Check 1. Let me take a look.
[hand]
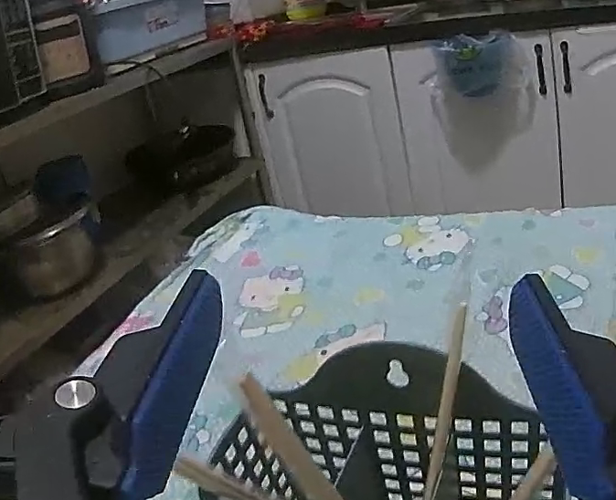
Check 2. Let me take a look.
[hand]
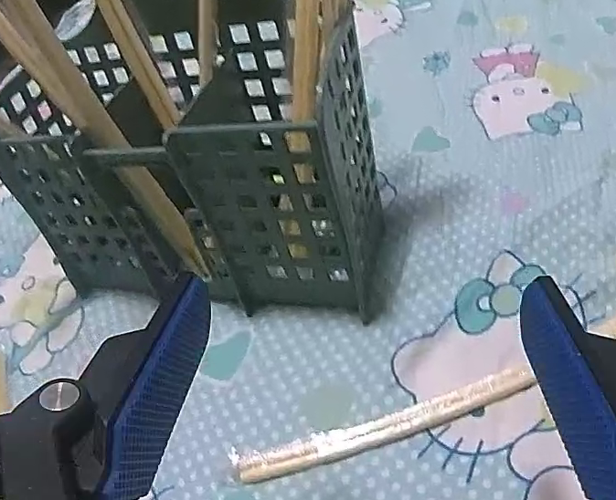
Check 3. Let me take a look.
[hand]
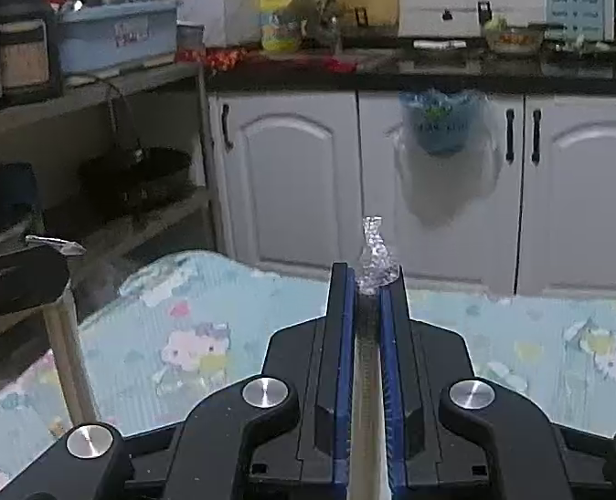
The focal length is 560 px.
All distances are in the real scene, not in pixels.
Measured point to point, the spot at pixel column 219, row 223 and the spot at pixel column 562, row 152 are nine hundred sixty-seven millimetres apart.
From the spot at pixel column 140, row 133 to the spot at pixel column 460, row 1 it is one thousand one hundred eleven millimetres.
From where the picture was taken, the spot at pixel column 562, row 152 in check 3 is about one thousand two hundred twelve millimetres away.
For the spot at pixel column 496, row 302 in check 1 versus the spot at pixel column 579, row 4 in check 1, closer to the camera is the spot at pixel column 496, row 302 in check 1.
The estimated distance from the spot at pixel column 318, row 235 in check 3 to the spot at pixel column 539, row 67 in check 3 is seven hundred forty-four millimetres.
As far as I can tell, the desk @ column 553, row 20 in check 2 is three hundred ninety-nine millimetres from the camera.
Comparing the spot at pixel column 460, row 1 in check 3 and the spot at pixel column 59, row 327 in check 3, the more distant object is the spot at pixel column 460, row 1 in check 3.
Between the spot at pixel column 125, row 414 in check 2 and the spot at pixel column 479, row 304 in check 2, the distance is one hundred ninety-four millimetres.
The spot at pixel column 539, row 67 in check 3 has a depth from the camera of one thousand two hundred forty-nine millimetres.
